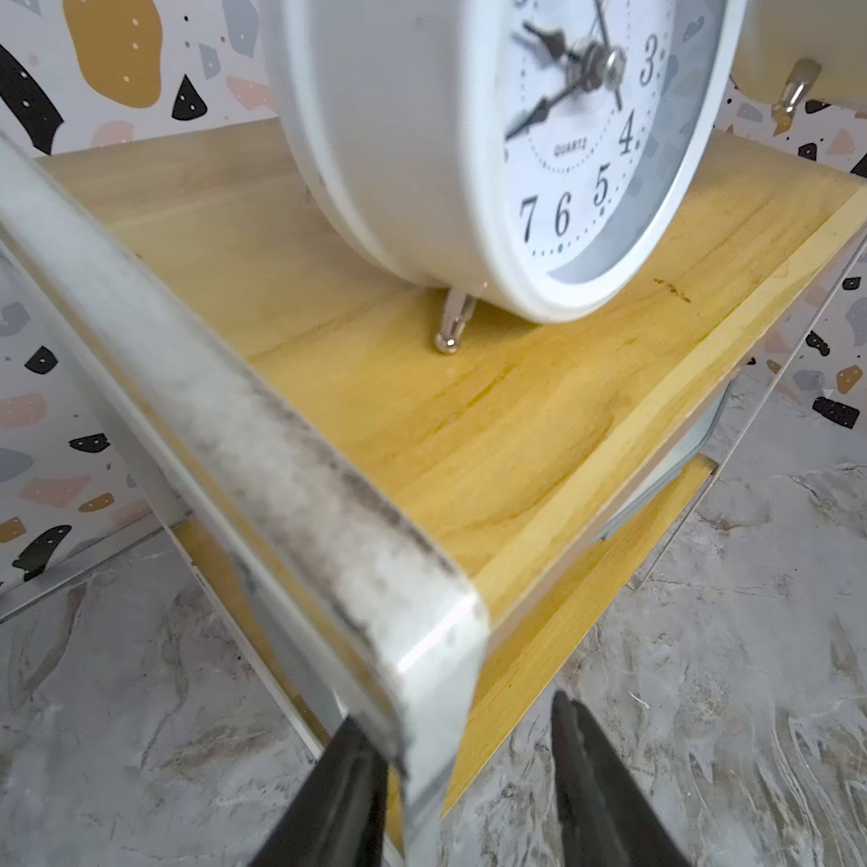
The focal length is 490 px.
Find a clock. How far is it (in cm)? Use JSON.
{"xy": [497, 131], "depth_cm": 6.7}
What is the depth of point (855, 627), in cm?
45.0
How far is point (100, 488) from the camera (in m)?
0.43
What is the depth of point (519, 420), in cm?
9.7
